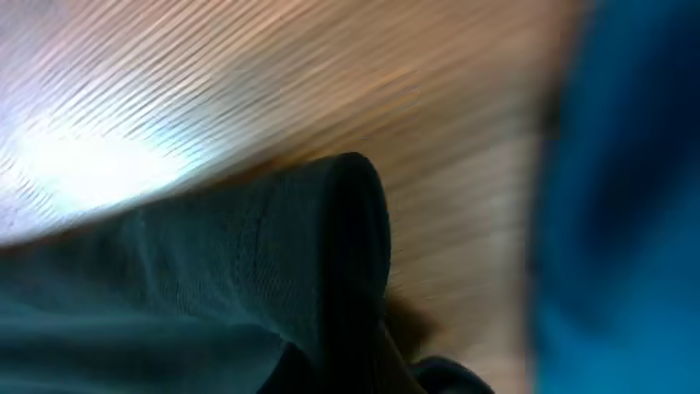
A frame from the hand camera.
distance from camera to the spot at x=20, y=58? 4.8 inches.
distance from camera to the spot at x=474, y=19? 3.9 inches.
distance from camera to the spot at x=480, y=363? 5.4 inches.
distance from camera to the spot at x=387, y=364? 2.5 inches.
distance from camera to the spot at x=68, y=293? 5.9 inches.
